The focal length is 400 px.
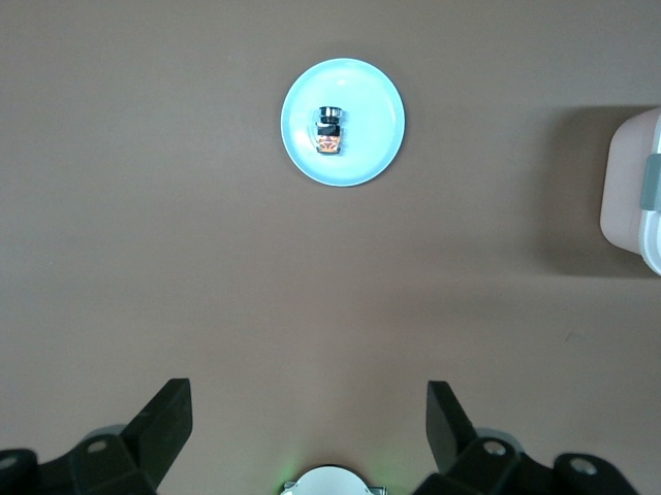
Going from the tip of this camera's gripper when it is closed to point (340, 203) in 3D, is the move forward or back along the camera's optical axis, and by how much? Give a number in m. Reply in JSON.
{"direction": "forward", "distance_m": 0.476}

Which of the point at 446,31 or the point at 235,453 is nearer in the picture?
the point at 446,31

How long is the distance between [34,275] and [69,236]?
10.2 cm

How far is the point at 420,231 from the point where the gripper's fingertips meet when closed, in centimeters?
50.7

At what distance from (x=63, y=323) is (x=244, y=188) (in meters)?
0.415

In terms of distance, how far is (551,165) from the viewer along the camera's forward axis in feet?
1.996

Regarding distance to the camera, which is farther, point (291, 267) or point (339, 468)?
point (339, 468)

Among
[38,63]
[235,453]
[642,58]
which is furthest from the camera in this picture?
[235,453]

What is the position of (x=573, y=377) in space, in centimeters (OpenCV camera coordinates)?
(40.3, 21.2, 66.6)

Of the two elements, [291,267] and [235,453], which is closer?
[291,267]

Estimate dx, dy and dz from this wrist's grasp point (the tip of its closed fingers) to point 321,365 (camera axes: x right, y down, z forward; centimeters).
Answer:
(-1.0, 13.4, 52.7)

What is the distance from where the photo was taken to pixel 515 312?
65.3 centimetres

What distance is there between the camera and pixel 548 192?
2.019ft

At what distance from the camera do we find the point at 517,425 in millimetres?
687

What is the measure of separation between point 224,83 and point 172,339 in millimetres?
440

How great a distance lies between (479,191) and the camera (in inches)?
24.51

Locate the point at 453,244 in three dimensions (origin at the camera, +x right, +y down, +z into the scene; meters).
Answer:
(0.192, -0.011, 0.640)

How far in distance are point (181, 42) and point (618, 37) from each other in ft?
2.116

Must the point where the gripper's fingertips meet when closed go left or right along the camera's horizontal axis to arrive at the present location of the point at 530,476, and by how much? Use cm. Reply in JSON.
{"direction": "right", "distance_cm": 6.0}

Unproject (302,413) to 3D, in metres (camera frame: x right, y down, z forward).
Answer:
(-0.056, 0.287, 0.710)

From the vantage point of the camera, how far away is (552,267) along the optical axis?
0.636 meters

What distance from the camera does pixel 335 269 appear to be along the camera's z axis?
66.0 centimetres

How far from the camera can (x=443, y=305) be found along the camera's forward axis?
65.8 centimetres

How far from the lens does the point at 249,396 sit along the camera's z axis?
711 millimetres

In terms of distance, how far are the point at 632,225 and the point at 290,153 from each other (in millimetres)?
478

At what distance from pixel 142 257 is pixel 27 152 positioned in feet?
0.831

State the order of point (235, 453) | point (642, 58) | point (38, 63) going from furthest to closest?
point (235, 453) > point (38, 63) > point (642, 58)
